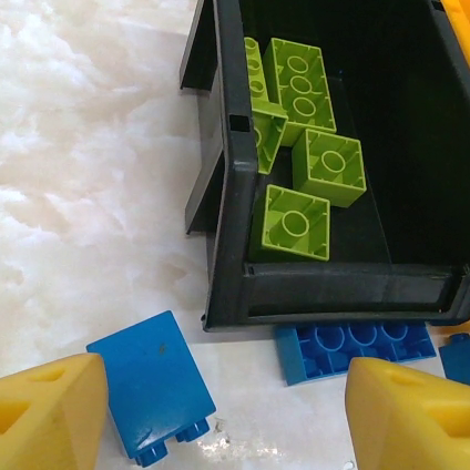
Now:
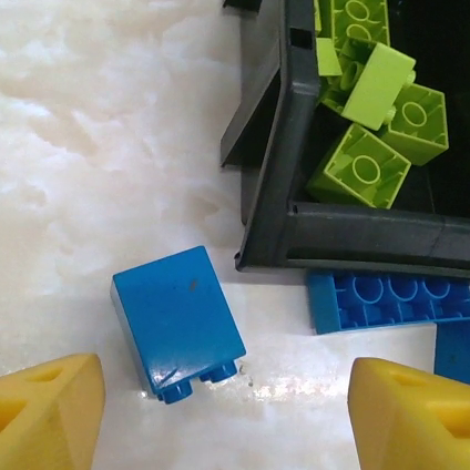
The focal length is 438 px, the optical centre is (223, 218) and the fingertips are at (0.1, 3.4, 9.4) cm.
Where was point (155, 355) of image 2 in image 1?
[129, 419]
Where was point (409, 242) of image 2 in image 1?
[362, 291]
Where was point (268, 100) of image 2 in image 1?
[218, 173]
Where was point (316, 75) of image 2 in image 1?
[255, 154]
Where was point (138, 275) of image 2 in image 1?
[109, 343]
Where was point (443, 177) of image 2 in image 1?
[394, 227]
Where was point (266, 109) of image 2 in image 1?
[218, 182]
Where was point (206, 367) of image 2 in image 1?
[179, 427]
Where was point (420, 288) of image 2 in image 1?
[379, 333]
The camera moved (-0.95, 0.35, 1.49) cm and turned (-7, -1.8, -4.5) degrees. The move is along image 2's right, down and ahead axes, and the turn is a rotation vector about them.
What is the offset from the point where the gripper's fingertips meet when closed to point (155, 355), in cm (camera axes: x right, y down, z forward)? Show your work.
Match in image 1: (129, 419)
Lens distortion: small, but the parallax is too slight for a reliable depth
Depth ≈ 13.1 cm
Right of the camera = (x − centre x) × depth ÷ focal length = (155 − 223) × 13.1 ÷ 438 = -2.0 cm
Down from the camera = (y − centre y) × depth ÷ focal length = (355 − 218) × 13.1 ÷ 438 = 4.1 cm
Offset = (right, down, depth) − fingertips = (-2.0, 4.1, 13.1) − (0.1, 3.4, 9.4) = (-2.1, 0.7, 3.7) cm
Between the fingers? no
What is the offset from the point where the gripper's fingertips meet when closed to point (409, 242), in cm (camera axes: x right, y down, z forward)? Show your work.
Match in image 1: (362, 291)
Lens distortion: small
With the camera's turn undone = (362, 291) rotated by (7, 1.8, 4.5) degrees = (371, 248)
Disparity in x = 371 − 409 = -38 px
Pixels from centre = 371 − 223 = 148 px
Depth = (focal length × move right − pixels from centre × move ahead) ÷ disparity = (438 × (-0.95) − 148 × 1.49) ÷ (-38) = (-416.1 − 220.52) ÷ (-38) = -636.62 ÷ (-38) = 16.8 cm
Right of the camera = (x − centre x) × depth ÷ focal length = (409 − 223) × 16.8 ÷ 438 = 7.1 cm
Down from the camera = (y − centre y) × depth ÷ focal length = (242 − 218) × 16.8 ÷ 438 = 0.9 cm
Offset = (right, down, depth) − fingertips = (7.1, 0.9, 16.8) − (0.1, 3.4, 9.4) = (7.0, -2.5, 7.4) cm
Between the fingers? no
